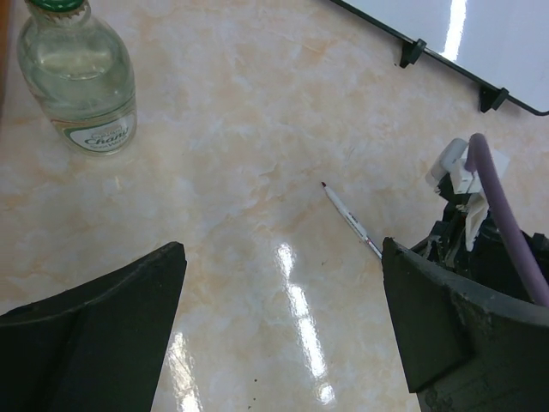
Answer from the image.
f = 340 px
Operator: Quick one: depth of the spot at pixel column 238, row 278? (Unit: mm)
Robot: I'd estimate 328 mm.
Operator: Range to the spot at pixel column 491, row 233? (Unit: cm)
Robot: About 27.5 cm.
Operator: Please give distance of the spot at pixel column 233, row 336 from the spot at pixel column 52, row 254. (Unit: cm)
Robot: ~17.2 cm
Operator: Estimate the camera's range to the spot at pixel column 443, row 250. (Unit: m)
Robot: It's roughly 0.274 m from the lens.
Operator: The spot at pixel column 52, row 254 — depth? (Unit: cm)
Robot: It's about 27.7 cm away.
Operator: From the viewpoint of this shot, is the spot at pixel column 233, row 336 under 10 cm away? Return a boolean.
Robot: false
